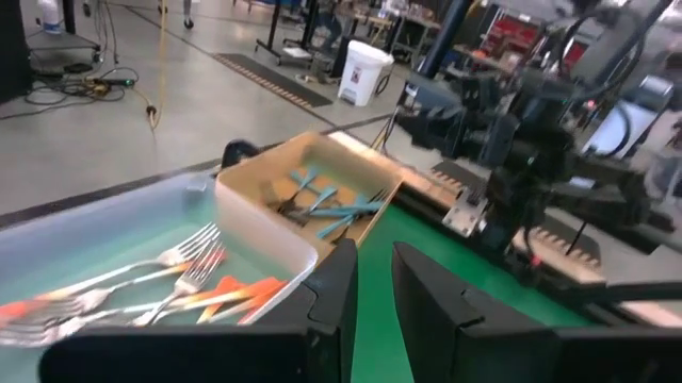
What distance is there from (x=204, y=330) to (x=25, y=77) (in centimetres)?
281.1

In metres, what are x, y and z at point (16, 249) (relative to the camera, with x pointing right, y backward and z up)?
(-0.266, -0.277, -0.044)

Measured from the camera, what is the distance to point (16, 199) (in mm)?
1438

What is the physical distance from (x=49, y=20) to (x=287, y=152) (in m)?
3.114

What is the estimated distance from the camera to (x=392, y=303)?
0.417 metres

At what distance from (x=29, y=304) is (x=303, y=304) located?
33.9cm

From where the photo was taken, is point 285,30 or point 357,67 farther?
point 285,30

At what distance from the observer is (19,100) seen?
2000 millimetres

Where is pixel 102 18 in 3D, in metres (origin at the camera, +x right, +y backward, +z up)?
(-2.433, -3.445, 1.781)

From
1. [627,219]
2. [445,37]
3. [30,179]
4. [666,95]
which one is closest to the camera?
[627,219]

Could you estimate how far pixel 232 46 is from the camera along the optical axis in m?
4.256

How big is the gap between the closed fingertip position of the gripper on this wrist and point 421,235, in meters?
0.468

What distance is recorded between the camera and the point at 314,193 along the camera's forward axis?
22.12 inches

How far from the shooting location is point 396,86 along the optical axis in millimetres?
4841

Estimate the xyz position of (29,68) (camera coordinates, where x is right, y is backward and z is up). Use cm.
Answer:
(-186.1, -202.4, 74.8)

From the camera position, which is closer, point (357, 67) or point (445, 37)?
point (445, 37)

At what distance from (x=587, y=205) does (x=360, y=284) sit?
0.426m

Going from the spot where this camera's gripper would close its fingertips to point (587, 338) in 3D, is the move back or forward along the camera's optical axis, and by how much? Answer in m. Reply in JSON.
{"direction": "back", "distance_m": 0.075}

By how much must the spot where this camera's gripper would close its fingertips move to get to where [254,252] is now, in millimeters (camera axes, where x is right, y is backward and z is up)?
(-114, -289, -48)

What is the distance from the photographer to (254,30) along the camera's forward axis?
5110mm

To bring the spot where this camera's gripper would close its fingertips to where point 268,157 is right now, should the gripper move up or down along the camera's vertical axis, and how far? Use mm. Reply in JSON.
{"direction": "up", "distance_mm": 75}

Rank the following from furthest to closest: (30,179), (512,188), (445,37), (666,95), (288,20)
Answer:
1. (288,20)
2. (30,179)
3. (445,37)
4. (666,95)
5. (512,188)

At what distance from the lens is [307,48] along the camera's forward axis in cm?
474.3

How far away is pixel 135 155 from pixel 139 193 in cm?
185.6

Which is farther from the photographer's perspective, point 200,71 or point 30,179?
point 200,71

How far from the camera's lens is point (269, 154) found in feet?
1.722

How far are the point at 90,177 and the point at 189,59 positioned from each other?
2.211 m
